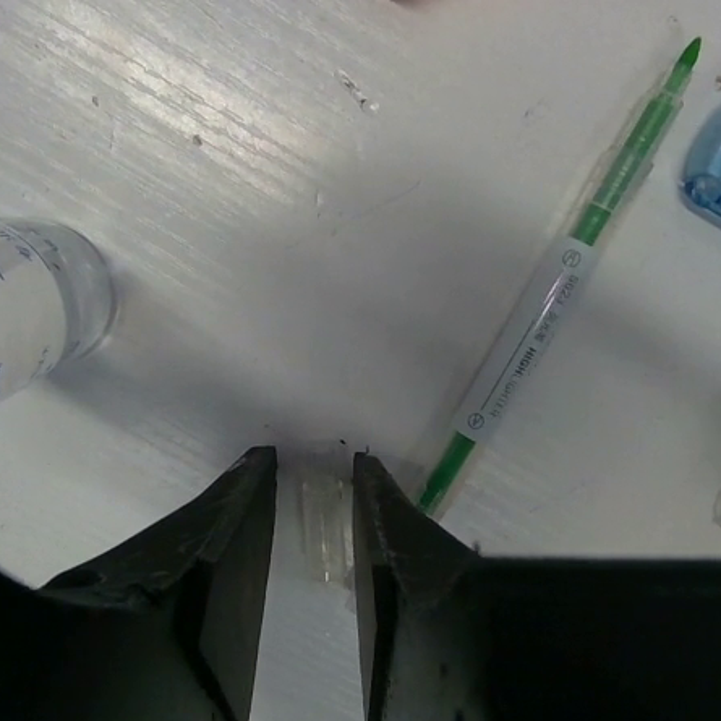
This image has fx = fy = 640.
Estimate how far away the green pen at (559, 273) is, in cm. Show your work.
True span ≈ 1.0 cm
Edges: (539, 262), (579, 285)
Span in pixels = √((579 − 539)² + (285 − 262)²) = 46 px
Distance = focal length × true span / span in pixels = 640 × 1.0 / 46 = 13.9 cm
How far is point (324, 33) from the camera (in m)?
0.128
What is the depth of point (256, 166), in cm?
13.4
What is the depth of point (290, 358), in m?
0.145
